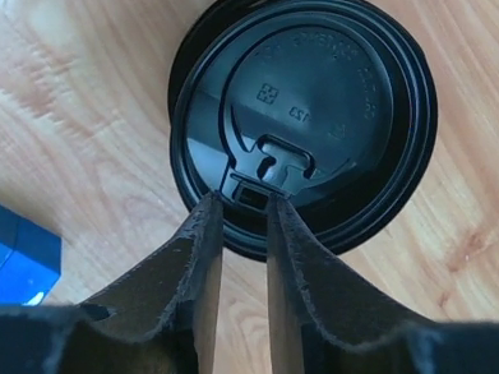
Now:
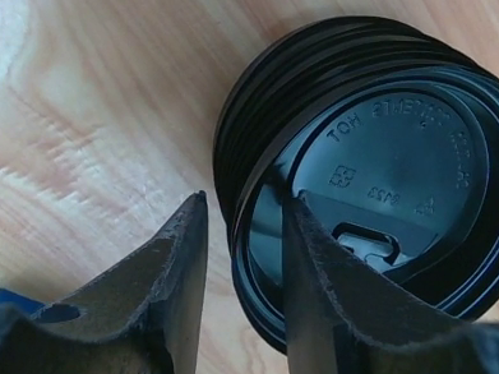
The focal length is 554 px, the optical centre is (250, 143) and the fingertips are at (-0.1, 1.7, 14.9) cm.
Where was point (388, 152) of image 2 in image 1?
[306, 77]
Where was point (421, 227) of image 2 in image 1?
[335, 149]
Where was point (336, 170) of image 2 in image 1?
[262, 87]
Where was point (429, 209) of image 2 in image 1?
[341, 134]
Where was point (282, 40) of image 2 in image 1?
out of view
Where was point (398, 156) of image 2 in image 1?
[314, 82]
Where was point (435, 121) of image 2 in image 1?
[345, 55]
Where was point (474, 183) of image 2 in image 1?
[379, 115]
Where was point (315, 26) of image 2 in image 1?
out of view
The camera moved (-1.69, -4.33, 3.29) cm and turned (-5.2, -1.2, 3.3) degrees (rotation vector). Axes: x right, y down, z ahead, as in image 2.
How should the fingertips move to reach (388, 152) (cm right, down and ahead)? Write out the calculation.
Match in image 1: (306, 77)
Lens distortion: small
Without the rotation = (306, 77) rotated by (5.2, 1.2, -3.3) degrees = (313, 22)
Parallax in y = 22 - 152 = -130 px
Pixels from centre = 22 - 143 = -121 px
Depth = (focal length * move down - pixels from centre * move ahead) / parallax = (554 * (-4.33) - (-121) * 3.29) / (-130) = (-2398.82 - (-398.09)) / (-130) = -2000.73 / (-130) = 15.4 cm
Right of the camera = (x - centre x) * depth / focal length = (388 - 250) * 15.4 / 554 = 3.8 cm
Down from the camera = (y - centre y) * depth / focal length = (152 - 143) * 15.4 / 554 = 0.3 cm
From the fingertips = (right, down, depth) - fingertips = (3.8, 0.3, 15.4) - (-0.1, 1.7, 14.9) = (3.9, -1.4, 0.5) cm
Between the fingers? maybe
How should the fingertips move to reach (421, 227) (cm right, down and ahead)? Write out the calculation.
Match in image 1: (335, 149)
Lens distortion: small
Without the rotation = (335, 149) rotated by (5.2, 1.2, -3.3) degrees = (346, 93)
Parallax in y = 93 - 227 = -134 px
Pixels from centre = 93 - 143 = -50 px
Depth = (focal length * move down - pixels from centre * move ahead) / parallax = (554 * (-4.33) - (-50) * 3.29) / (-134) = (-2398.82 - (-164.5)) / (-134) = -2234.32 / (-134) = 16.7 cm
Right of the camera = (x - centre x) * depth / focal length = (421 - 250) * 16.7 / 554 = 5.2 cm
Down from the camera = (y - centre y) * depth / focal length = (227 - 143) * 16.7 / 554 = 2.5 cm
From the fingertips = (right, down, depth) - fingertips = (5.2, 2.5, 16.7) - (-0.1, 1.7, 14.9) = (5.3, 0.8, 1.8) cm
Between the fingers? no
